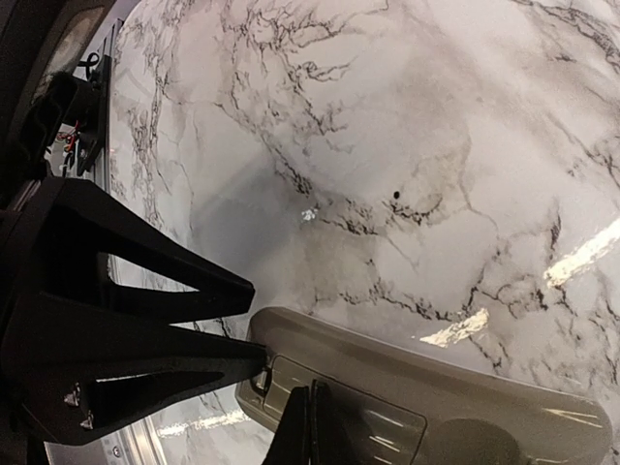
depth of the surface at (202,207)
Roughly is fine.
Roughly 0.18 meters.
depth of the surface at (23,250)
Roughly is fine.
Roughly 0.07 meters.
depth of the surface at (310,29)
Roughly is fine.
Roughly 0.16 meters.
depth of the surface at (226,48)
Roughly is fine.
Roughly 0.20 meters.
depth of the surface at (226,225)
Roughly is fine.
Roughly 0.17 meters.
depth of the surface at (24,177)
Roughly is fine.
Roughly 0.09 meters.
